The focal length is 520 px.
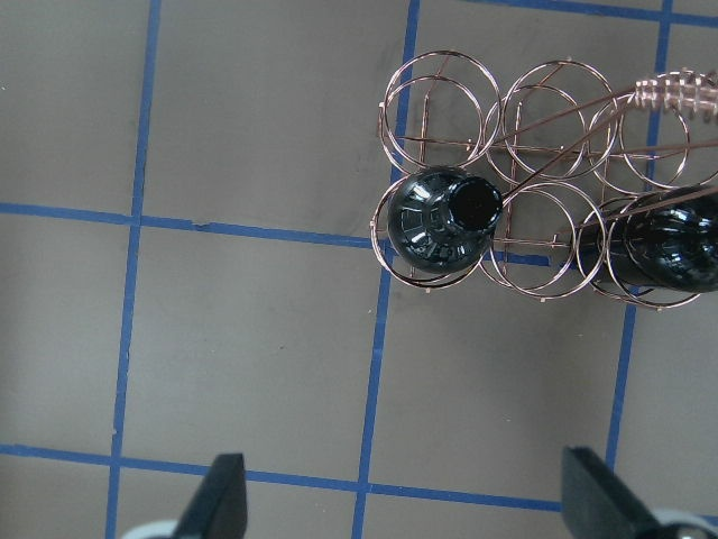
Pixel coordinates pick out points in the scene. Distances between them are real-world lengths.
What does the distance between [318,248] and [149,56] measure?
0.791 feet

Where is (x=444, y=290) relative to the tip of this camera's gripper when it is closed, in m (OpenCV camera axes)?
(0.065, -0.037, 0.339)

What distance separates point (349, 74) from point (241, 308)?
24.5 centimetres

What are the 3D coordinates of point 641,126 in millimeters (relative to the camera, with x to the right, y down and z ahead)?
(260, -132, 489)

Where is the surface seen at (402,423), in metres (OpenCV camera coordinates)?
(0.035, 0.154, 0.506)

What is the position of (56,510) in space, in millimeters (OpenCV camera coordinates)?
(-309, 244, 514)

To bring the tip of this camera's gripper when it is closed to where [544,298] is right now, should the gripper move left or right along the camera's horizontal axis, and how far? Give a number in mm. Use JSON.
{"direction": "right", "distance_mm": 148}

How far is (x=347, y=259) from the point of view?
0.498 meters

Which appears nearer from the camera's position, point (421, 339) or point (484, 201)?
point (484, 201)

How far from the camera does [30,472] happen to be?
0.513 meters

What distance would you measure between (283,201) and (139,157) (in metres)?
0.143

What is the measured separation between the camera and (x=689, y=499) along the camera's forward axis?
0.506 m

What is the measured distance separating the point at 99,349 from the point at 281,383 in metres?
0.180

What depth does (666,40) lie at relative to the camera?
484 mm

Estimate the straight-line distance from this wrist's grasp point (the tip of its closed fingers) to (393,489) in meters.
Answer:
0.385

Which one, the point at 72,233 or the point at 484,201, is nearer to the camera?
the point at 484,201

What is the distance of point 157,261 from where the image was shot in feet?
1.639

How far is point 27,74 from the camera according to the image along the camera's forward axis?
0.491 m

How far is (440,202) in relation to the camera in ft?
0.896

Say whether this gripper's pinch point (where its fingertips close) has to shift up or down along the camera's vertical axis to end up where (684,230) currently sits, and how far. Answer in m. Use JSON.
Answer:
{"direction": "up", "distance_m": 0.082}

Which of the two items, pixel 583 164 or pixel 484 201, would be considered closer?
pixel 484 201

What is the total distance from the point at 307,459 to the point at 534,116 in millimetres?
397

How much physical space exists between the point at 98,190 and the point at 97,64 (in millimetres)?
119

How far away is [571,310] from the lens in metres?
0.498

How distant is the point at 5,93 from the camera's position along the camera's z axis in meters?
0.492
